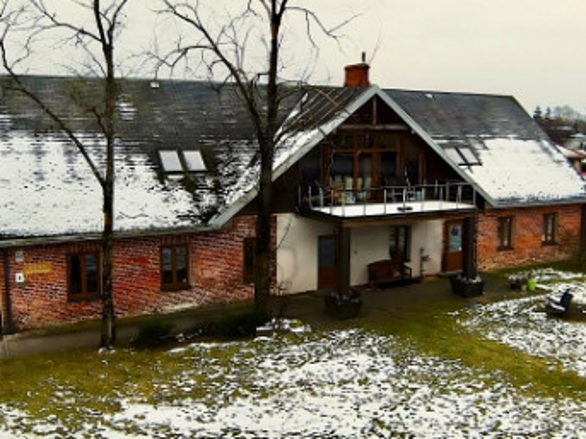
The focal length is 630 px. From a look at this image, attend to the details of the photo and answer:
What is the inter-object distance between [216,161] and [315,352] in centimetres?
699

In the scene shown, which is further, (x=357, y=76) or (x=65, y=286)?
(x=357, y=76)

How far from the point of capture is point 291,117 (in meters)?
19.2

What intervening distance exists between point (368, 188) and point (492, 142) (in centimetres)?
961

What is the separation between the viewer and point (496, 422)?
11.0m

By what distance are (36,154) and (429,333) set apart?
1135cm

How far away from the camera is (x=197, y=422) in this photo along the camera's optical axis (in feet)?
36.1

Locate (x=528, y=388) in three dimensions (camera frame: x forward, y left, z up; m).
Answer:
(12.49, -4.67, -3.34)

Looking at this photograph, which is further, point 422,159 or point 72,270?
point 422,159

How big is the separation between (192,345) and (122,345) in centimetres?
162

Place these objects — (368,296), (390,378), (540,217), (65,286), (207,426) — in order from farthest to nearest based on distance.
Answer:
(540,217) > (368,296) > (65,286) > (390,378) > (207,426)

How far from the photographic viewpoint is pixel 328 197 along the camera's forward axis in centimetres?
1854

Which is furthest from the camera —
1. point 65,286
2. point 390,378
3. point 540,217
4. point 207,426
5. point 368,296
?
point 540,217

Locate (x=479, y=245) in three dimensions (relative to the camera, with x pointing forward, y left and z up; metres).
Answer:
(22.20, -6.61, -0.90)

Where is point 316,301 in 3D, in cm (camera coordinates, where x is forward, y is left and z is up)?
(1856, -72, -238)

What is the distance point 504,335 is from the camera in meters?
15.7

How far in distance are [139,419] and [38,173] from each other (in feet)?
27.1

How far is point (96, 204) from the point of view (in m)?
16.3

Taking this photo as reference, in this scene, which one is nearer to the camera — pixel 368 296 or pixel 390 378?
pixel 390 378

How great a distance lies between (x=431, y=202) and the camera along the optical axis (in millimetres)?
19589

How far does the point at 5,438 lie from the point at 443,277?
1472cm

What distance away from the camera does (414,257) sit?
21265 mm

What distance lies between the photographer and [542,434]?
1056cm
